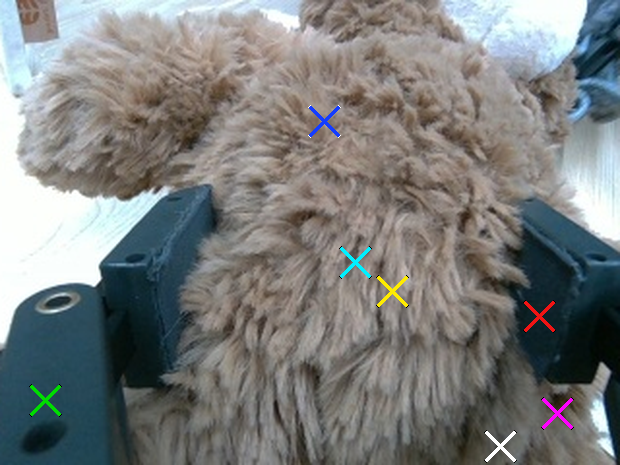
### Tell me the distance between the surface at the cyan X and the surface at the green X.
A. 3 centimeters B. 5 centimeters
B. 5 centimeters

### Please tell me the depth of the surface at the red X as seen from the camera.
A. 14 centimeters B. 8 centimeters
B. 8 centimeters

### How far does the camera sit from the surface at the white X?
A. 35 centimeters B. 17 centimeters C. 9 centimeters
C. 9 centimeters

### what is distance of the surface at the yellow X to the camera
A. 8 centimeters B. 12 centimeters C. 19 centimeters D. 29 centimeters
A. 8 centimeters

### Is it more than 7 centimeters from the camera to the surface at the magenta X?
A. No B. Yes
B. Yes

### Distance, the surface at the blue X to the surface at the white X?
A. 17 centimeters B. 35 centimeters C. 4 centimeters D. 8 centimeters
D. 8 centimeters

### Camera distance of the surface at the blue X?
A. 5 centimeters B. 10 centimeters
B. 10 centimeters

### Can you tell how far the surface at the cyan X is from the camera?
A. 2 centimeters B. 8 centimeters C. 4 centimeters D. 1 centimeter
B. 8 centimeters

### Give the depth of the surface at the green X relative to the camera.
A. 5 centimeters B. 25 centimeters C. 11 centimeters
A. 5 centimeters

